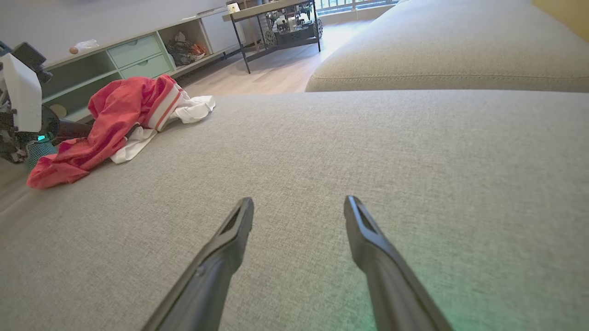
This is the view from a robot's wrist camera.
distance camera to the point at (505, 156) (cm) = 14
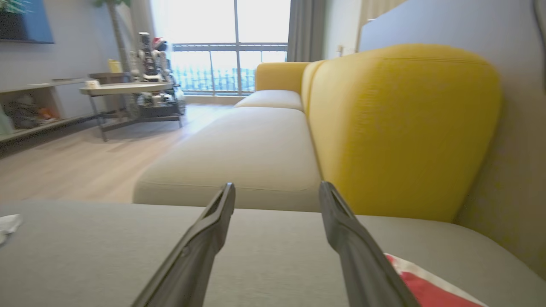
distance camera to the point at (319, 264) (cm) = 28
